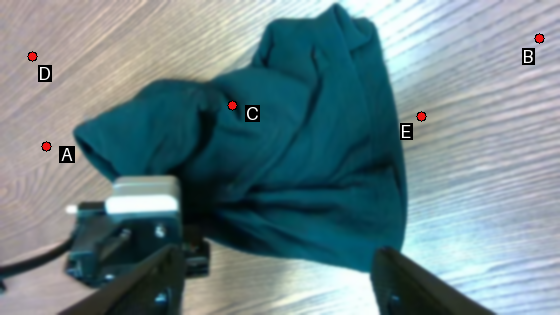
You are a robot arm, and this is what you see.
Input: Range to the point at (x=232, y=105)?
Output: Approximately 287 mm.
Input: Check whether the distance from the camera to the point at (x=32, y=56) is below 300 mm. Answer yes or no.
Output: No.
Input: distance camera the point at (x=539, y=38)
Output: Approximately 212 mm.
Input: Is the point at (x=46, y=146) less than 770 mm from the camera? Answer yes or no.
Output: Yes.
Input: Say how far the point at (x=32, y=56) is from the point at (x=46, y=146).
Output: Approximately 130 mm.
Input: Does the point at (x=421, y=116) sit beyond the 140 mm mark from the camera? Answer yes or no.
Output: Yes.
